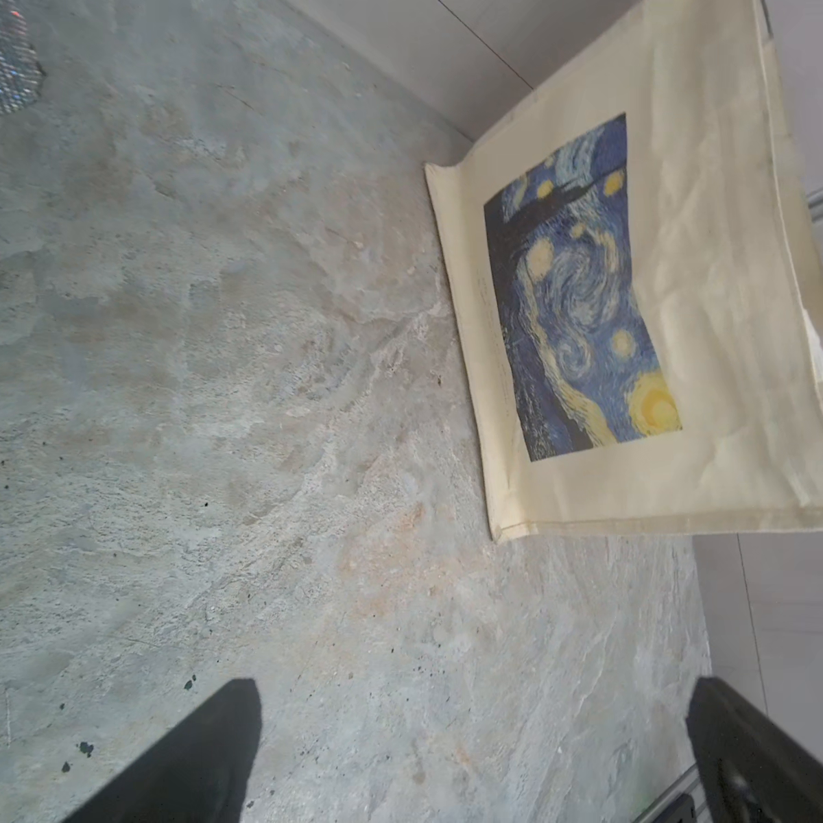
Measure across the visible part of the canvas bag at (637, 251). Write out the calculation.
Real size ≈ 33.5 cm
Edge pixels: (599, 39), (688, 532)
Apparent size = sqrt((688 - 599)^2 + (532 - 39)^2) = 501 px
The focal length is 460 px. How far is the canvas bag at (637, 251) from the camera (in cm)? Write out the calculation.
Distance = focal length * real size / apparent size = 460 * 33.5 / 501 = 30.8 cm
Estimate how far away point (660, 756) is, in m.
0.554
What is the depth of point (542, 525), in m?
0.409
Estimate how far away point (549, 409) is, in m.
0.376
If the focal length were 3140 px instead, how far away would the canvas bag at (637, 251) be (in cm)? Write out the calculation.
Distance = focal length * real size / apparent size = 3140 * 33.5 / 501 = 210.0 cm
